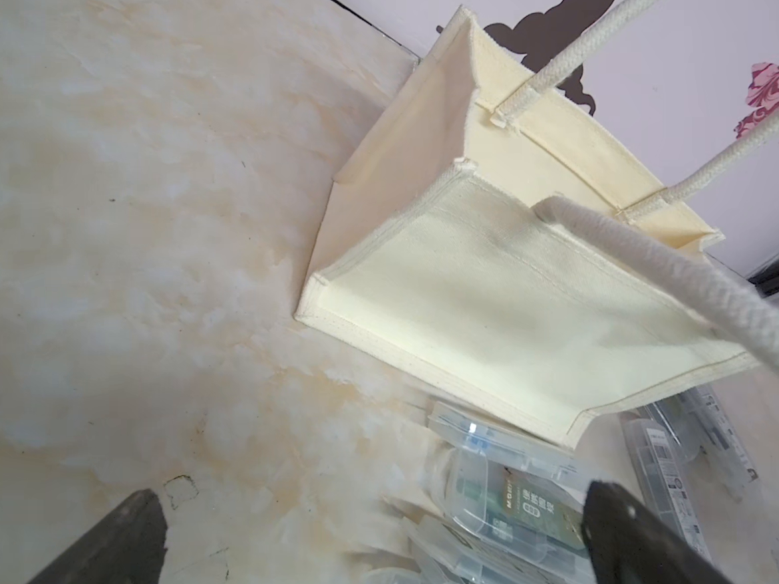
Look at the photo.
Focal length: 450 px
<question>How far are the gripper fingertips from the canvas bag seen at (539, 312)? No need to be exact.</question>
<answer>about 17 centimeters</answer>
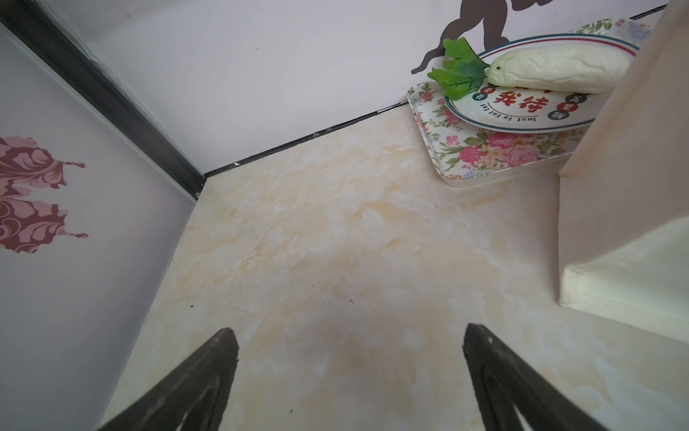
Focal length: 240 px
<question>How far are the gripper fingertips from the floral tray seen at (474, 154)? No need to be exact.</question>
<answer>about 26 centimeters</answer>
